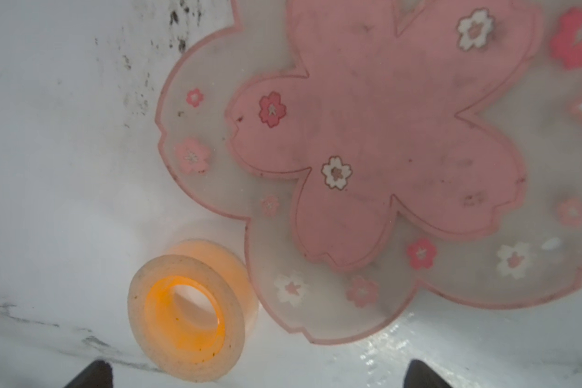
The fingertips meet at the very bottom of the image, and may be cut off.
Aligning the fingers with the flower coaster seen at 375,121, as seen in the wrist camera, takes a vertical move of 2.5 inches up.
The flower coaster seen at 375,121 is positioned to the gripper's right.
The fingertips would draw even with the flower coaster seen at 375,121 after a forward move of 1.8 inches.
